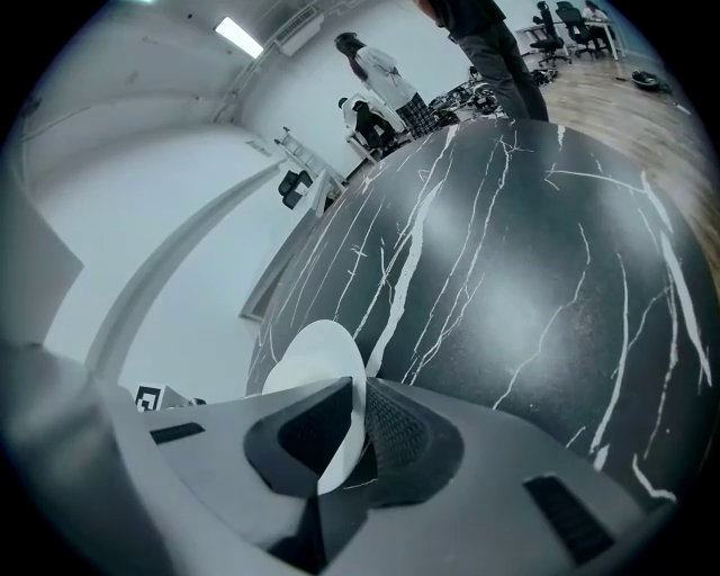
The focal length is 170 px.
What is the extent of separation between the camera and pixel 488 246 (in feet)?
0.357

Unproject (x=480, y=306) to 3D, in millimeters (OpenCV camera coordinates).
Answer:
(79, 10, 98)

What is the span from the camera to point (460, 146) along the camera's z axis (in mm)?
180

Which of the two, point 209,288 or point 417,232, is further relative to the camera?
point 209,288

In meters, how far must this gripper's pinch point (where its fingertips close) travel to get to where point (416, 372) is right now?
0.047

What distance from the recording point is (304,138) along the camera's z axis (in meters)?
2.834

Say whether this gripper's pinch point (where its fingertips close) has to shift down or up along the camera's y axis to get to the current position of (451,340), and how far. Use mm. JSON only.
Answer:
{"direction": "up", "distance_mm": 20}

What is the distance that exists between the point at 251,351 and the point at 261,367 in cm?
91.9

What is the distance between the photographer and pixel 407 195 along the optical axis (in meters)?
0.220

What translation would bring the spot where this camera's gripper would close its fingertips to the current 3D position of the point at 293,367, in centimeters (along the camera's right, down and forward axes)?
(-6.4, 2.8, 5.8)

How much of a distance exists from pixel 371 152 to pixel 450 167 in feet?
11.508

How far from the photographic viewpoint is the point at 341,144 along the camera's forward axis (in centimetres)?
297.8

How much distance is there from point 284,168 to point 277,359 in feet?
12.649

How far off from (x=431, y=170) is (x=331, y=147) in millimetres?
4121

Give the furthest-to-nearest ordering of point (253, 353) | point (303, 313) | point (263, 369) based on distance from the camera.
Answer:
point (253, 353)
point (263, 369)
point (303, 313)

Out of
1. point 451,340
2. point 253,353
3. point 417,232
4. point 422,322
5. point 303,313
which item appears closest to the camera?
point 451,340

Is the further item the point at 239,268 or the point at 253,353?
the point at 239,268

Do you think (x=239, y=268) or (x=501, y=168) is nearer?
(x=501, y=168)

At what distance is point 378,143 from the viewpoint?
209.7 cm

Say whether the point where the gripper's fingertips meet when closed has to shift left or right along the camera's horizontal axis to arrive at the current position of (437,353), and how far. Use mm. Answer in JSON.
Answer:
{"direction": "right", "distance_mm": 59}

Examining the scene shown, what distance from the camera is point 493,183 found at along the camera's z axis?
12.3cm

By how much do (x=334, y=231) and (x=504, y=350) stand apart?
369 mm

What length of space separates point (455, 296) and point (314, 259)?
0.331 metres

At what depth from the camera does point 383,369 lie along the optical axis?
131 mm

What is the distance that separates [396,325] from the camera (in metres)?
0.142

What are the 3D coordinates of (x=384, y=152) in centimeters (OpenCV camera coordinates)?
(39.4, -233.3, 240.1)

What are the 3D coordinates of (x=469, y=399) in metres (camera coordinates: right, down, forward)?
(0.063, 0.063, 0.078)
